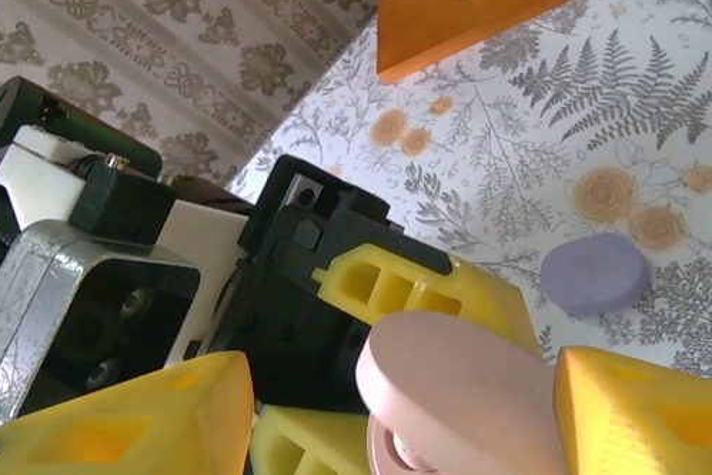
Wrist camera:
If a hook dragged the purple pebble-like case @ (592, 273) horizontally until it lined up with the picture's centre, would it move left or right? -> left
After spinning the image half a turn, is the lid on the right-hand side? -> no
